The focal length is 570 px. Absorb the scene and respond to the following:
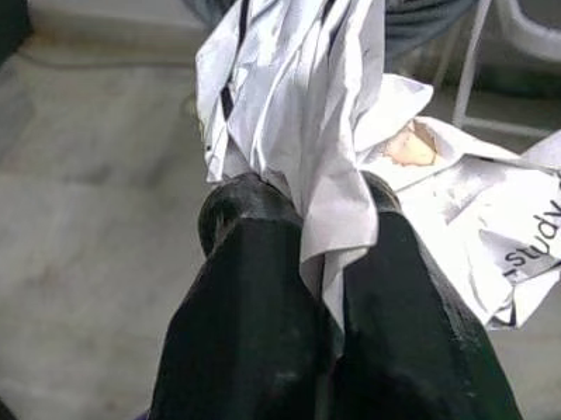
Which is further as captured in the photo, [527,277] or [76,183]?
[76,183]

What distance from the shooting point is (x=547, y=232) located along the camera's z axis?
0.10 metres

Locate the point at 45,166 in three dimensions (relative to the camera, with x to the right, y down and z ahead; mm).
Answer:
(-448, -82, 1076)

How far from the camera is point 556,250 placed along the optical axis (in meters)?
0.10

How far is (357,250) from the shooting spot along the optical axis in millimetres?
64

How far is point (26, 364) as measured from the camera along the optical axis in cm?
84.4

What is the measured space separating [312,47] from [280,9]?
15 mm

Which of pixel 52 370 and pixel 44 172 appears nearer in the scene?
pixel 52 370

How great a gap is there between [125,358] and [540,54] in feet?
2.42

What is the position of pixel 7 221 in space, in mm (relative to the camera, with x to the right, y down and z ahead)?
(-477, 20, 989)

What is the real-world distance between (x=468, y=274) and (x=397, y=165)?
23 millimetres

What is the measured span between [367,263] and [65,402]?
0.86 metres

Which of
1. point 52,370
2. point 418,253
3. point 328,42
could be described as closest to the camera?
point 418,253

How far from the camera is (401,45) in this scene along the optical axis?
1.388 ft

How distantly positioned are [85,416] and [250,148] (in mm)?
816

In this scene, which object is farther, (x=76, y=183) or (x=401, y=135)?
(x=76, y=183)

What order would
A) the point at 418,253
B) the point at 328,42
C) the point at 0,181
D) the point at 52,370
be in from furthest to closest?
the point at 0,181, the point at 52,370, the point at 328,42, the point at 418,253

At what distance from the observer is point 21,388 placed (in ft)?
2.71

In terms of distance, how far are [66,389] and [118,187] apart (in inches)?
14.60

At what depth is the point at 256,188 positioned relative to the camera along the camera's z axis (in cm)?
8.8

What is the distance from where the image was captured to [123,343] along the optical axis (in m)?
0.87

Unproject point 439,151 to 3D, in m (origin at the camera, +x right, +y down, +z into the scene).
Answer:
(0.030, -0.011, 0.109)

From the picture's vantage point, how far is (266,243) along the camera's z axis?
6.6cm
